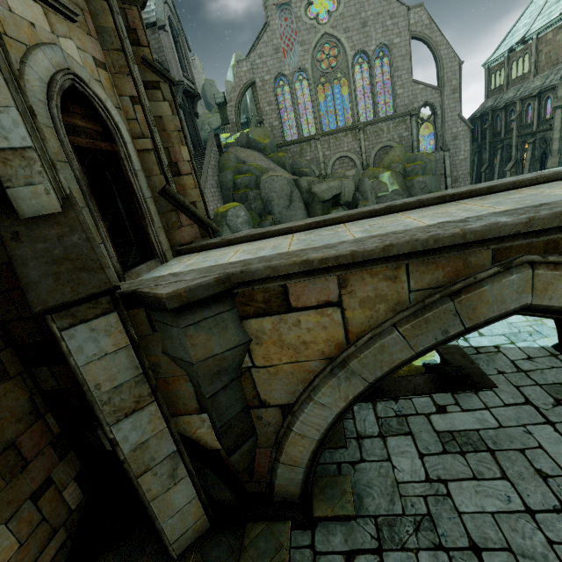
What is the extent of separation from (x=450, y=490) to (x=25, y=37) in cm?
1072

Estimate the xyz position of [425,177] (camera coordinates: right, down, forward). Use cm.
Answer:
(1508, -1077, 2933)

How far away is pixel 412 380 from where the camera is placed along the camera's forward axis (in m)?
8.09

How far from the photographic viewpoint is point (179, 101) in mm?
25484

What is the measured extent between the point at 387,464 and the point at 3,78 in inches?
356

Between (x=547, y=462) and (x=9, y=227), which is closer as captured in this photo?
(x=9, y=227)

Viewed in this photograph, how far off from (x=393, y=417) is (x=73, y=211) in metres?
7.96

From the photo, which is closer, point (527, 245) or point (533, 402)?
point (527, 245)

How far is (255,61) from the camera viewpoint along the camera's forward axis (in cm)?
3127

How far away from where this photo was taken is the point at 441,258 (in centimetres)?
379

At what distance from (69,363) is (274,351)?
9.35 ft

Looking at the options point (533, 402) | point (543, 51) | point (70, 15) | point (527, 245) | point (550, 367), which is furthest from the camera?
point (543, 51)

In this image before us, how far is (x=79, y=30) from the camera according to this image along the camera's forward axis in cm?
565

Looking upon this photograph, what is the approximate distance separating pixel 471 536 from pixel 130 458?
225 inches

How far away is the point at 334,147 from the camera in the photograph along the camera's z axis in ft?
109

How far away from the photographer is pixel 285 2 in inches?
1152

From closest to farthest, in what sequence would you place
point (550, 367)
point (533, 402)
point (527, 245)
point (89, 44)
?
point (527, 245), point (89, 44), point (533, 402), point (550, 367)

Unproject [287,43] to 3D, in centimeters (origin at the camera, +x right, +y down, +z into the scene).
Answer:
(71, -2572, 3042)

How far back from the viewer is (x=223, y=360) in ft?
14.4

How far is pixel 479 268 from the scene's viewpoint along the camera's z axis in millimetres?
3783

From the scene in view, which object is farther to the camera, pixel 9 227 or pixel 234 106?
pixel 234 106

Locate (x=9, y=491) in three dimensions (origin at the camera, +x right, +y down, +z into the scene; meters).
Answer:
(-4.59, 3.56, 4.75)

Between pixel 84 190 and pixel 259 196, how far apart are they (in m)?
18.0
